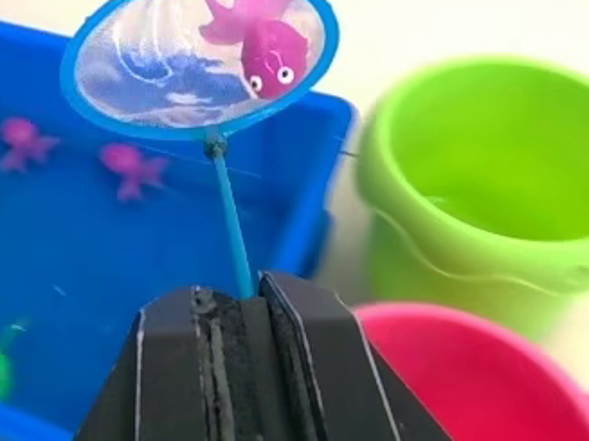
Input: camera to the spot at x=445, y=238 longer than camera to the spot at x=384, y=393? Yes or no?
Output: yes
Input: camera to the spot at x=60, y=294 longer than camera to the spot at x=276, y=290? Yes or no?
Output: yes
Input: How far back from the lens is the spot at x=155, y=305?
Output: 0.078 meters
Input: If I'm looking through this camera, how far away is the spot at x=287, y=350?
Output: 0.073 meters
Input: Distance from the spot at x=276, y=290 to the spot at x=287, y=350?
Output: 0.011 meters
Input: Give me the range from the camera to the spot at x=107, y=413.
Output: 0.065 meters
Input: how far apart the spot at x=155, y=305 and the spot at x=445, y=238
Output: 0.188 meters
